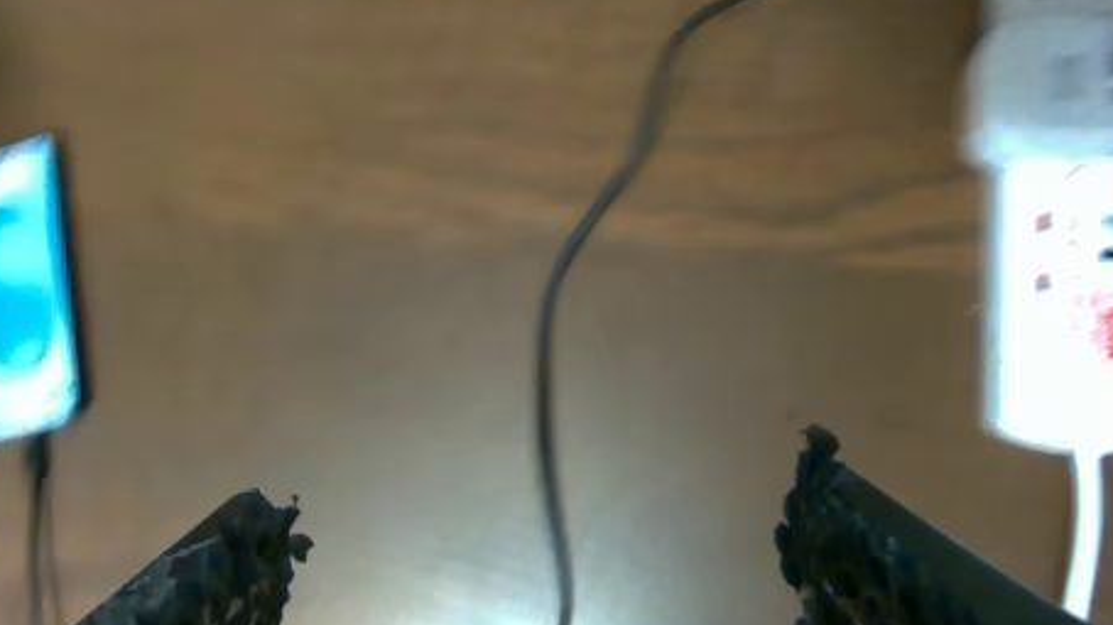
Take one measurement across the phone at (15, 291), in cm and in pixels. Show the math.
True size ≈ 16.7 cm
Edge pixels: (0, 149), (30, 434)
Size in pixels = √((30 − 0)² + (434 − 149)²) = 287 px
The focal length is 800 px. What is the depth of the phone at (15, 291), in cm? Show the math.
Distance from the camera = focal length × true size ÷ size in pixels = 800 × 16.7 ÷ 287 = 46.6 cm
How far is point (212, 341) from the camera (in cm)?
41.1
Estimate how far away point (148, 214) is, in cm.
43.0
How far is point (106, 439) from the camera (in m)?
0.422
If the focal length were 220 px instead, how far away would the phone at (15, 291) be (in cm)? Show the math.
Distance from the camera = focal length × true size ÷ size in pixels = 220 × 16.7 ÷ 287 = 12.8 cm
